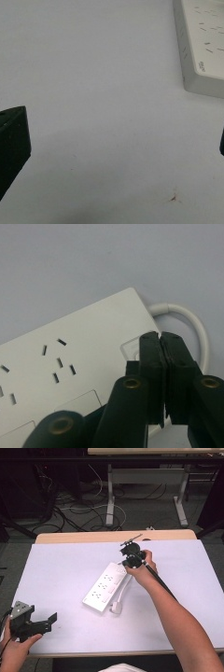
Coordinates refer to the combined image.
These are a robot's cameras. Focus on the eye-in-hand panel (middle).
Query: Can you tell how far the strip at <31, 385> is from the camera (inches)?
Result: I'd estimate 6.2 inches.
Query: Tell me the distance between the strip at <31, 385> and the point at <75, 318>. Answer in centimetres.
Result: About 5.8 centimetres.
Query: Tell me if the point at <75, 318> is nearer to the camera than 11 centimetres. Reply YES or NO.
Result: NO.
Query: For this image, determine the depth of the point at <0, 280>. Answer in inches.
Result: Roughly 8.9 inches.
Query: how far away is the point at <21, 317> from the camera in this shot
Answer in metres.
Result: Roughly 0.208 metres from the viewpoint.
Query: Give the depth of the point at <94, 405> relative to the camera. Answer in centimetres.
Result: I'd estimate 14.5 centimetres.
